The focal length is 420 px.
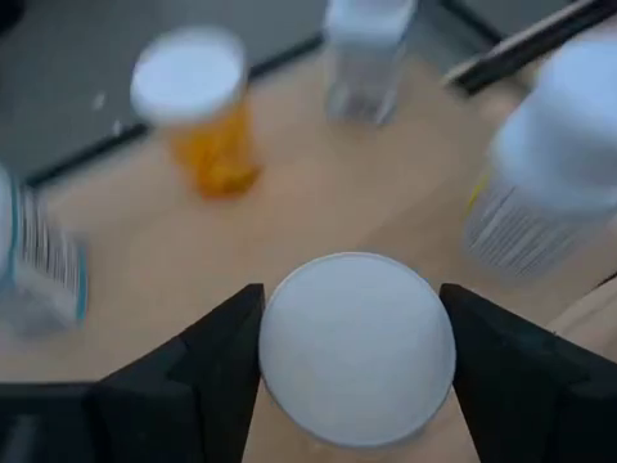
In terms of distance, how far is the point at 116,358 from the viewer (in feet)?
0.603

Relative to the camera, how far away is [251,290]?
10.2 centimetres

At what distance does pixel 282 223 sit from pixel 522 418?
0.498ft

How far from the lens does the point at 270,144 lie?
231 millimetres

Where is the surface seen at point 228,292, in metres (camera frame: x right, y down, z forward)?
(-0.037, 0.028, 0.194)

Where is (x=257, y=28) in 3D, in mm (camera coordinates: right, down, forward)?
(-215, -861, 1776)

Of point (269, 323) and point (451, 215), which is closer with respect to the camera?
point (269, 323)

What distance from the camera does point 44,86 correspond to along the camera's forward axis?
1.678 meters

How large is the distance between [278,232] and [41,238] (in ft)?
0.328

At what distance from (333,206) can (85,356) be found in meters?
0.133

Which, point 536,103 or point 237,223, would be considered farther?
point 237,223

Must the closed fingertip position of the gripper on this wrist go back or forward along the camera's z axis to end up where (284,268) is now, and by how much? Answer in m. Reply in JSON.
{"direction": "forward", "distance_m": 0.088}

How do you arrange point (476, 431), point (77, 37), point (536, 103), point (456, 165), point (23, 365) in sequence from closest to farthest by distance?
point (476, 431)
point (536, 103)
point (23, 365)
point (456, 165)
point (77, 37)

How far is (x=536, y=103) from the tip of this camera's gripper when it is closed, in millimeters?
83

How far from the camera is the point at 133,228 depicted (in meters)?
0.213

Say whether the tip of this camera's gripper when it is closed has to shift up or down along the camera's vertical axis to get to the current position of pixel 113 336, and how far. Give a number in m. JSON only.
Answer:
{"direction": "down", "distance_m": 0.027}

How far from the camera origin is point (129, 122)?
1.563 meters

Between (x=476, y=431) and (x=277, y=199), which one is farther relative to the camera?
(x=277, y=199)

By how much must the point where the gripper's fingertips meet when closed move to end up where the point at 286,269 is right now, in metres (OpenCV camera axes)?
(-0.023, -0.002, 0.088)

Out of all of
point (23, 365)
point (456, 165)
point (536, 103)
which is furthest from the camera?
point (456, 165)

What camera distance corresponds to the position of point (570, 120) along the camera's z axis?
0.116 meters

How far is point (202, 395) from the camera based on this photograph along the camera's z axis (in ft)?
0.201

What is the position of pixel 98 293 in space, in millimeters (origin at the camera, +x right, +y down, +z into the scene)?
(-99, 30, 198)

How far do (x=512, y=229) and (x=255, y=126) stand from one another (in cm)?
14.7

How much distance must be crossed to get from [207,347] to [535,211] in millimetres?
121

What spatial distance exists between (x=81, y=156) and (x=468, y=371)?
5.504 ft

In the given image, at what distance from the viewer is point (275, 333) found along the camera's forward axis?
0.312 feet
